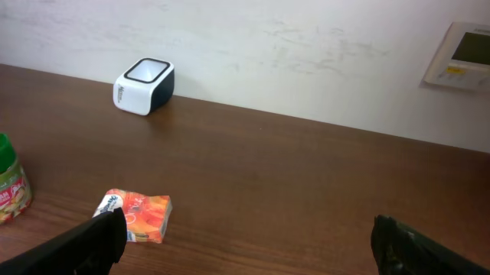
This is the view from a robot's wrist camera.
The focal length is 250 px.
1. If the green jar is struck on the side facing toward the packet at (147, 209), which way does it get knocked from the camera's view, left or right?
left
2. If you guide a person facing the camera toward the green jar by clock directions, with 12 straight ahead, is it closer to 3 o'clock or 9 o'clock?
3 o'clock
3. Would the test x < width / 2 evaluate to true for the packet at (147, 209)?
yes
